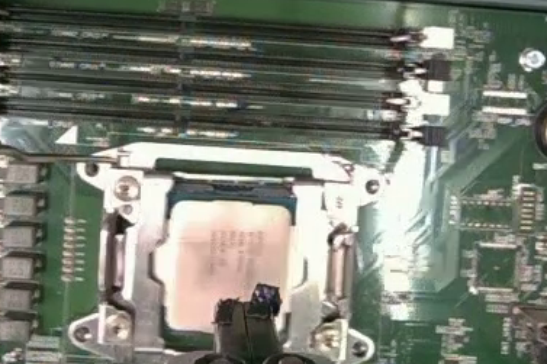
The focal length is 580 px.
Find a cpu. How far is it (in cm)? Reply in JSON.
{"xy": [224, 245], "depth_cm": 18.7}
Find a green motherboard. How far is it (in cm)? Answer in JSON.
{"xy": [501, 240], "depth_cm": 19.8}
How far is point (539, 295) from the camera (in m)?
0.199
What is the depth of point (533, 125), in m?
0.198
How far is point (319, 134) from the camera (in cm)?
19.4
